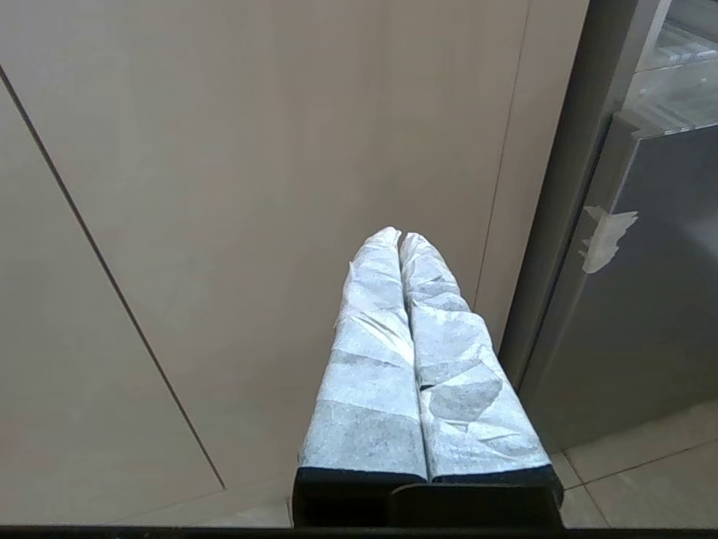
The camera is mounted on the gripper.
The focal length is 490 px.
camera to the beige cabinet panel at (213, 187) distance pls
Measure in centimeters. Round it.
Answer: 49
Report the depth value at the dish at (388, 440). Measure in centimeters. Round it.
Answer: no dish in this image
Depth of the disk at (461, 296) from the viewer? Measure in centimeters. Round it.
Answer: not in view
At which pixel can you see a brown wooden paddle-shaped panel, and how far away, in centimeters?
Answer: no brown wooden paddle-shaped panel in this image
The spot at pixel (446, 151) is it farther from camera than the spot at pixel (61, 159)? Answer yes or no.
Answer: yes
